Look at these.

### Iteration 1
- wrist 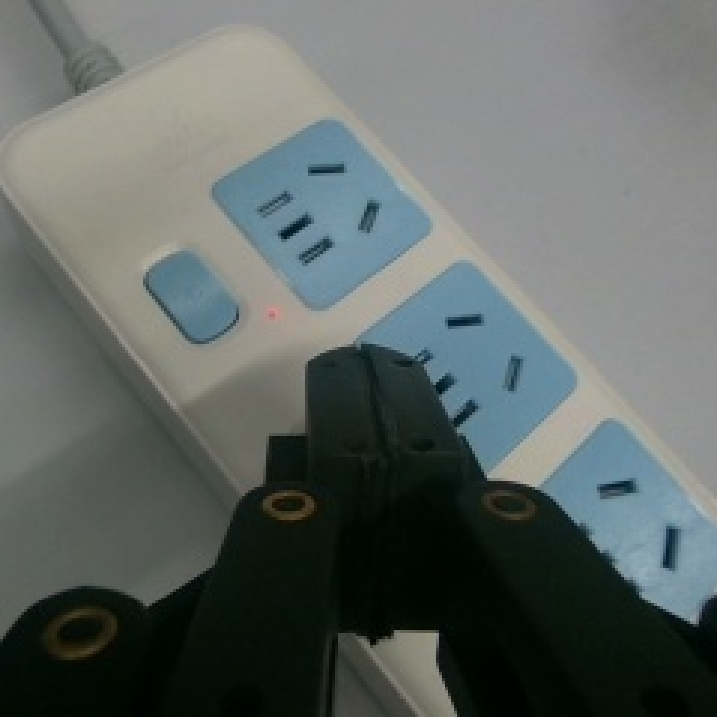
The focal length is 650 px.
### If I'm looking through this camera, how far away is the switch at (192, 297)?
~12.1 cm


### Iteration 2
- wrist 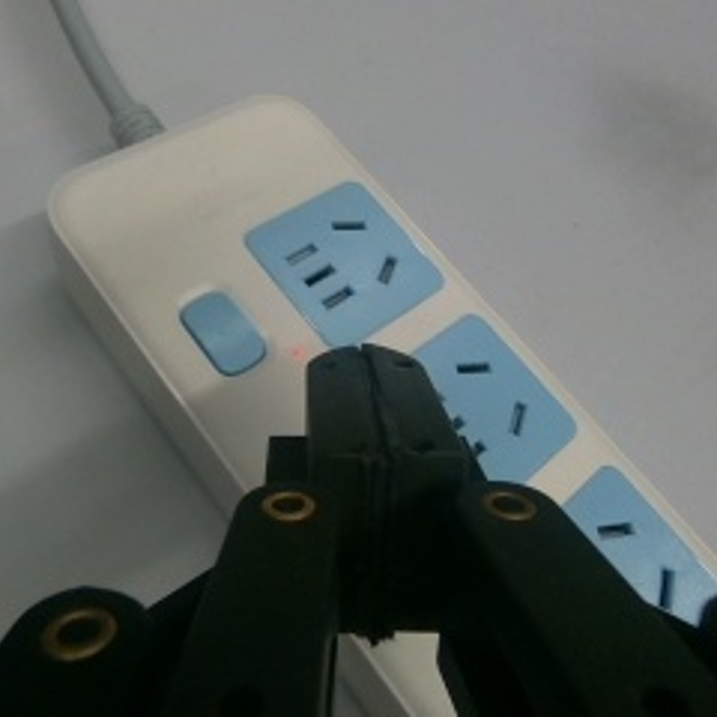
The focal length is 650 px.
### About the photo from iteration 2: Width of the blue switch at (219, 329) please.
~1.2 cm

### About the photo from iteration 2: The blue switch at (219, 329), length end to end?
~1.8 cm

